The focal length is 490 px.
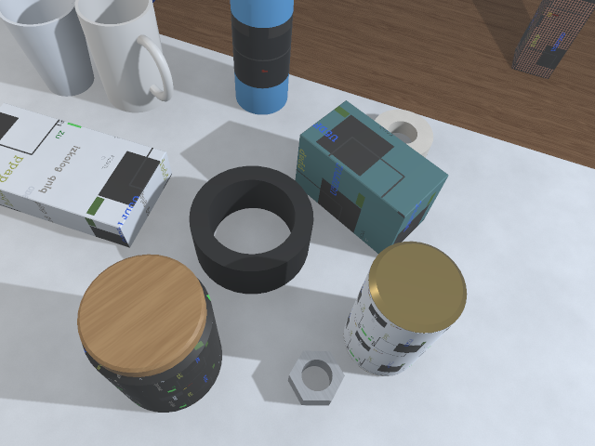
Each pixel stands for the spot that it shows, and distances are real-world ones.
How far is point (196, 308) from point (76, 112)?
0.339 metres

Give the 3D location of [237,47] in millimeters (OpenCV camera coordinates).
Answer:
(-60, -174, 486)

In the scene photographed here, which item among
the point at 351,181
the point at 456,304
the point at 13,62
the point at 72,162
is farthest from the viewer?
the point at 13,62

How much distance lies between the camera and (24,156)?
0.456 meters

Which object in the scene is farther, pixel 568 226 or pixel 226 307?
pixel 568 226

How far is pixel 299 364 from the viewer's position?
39.0cm

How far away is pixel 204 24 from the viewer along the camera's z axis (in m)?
1.974

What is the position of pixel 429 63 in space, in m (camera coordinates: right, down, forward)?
(0.527, -0.634, 1.943)

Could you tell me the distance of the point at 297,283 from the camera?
44.8cm

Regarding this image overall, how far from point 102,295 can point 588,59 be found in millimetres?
2281

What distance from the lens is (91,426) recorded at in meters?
0.376

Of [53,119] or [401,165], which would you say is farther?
[53,119]

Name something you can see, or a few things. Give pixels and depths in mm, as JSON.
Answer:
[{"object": "box", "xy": [366, 177], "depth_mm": 419}, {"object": "can", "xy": [403, 307], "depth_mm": 312}]

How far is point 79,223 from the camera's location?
0.444 metres

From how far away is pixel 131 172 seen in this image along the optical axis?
0.454 meters

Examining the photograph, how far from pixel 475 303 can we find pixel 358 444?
0.167 m

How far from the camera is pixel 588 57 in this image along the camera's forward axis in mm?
2027

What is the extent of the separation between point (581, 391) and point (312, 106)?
386 millimetres
